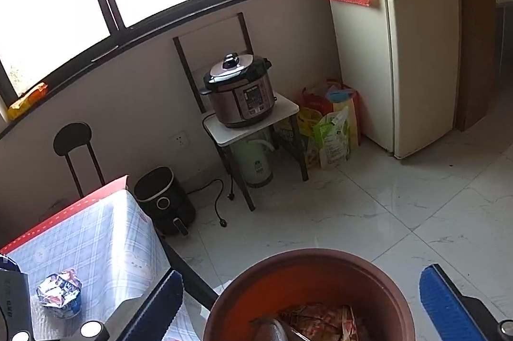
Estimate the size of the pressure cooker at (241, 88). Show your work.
True size: about 29.6 cm
Edges: (200, 93), (271, 86)
Size in the image = sqrt((271 - 200)^2 + (93 - 86)^2) = 71 px
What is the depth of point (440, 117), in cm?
146.8
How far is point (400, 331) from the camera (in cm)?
30.4
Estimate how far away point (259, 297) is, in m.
0.403
